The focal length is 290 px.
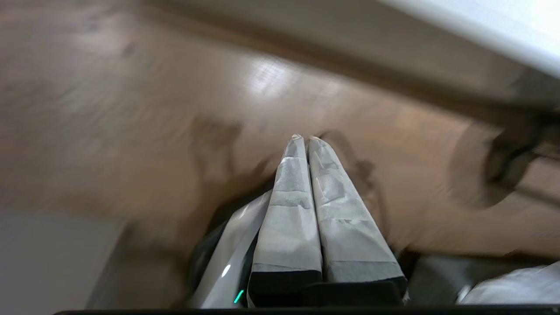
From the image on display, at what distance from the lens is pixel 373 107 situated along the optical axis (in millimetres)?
1072

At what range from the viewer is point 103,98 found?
2.735 ft

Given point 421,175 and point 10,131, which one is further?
point 421,175

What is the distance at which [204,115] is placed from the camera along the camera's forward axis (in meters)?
0.924

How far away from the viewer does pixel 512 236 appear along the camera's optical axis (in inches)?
58.37

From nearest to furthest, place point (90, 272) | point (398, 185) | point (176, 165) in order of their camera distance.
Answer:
point (90, 272), point (176, 165), point (398, 185)

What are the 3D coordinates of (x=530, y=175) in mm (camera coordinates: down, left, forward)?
(72, -1236, 1390)

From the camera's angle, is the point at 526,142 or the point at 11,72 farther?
the point at 526,142

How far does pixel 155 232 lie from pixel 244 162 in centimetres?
39.5

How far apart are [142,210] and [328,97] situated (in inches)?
29.69

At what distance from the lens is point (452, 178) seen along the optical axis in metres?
1.257

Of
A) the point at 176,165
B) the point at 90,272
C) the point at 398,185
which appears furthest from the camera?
the point at 398,185

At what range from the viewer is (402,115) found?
1113 millimetres

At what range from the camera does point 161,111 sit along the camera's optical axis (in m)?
0.886

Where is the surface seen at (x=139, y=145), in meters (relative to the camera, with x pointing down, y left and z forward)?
(-0.050, 0.449, 0.895)

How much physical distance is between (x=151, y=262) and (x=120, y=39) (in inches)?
29.35

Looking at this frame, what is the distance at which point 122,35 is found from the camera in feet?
2.641

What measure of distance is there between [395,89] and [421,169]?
37.0cm

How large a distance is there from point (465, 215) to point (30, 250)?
5.423 feet

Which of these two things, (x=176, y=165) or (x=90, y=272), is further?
(x=176, y=165)

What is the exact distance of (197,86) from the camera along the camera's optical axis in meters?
0.895

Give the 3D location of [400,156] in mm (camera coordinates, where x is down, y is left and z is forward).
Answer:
(-17, -489, 1157)

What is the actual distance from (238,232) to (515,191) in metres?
1.417
